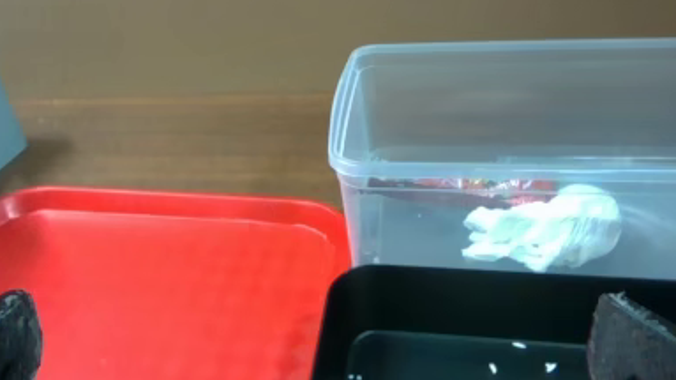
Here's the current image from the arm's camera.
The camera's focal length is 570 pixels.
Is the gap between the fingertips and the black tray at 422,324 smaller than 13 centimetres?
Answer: no
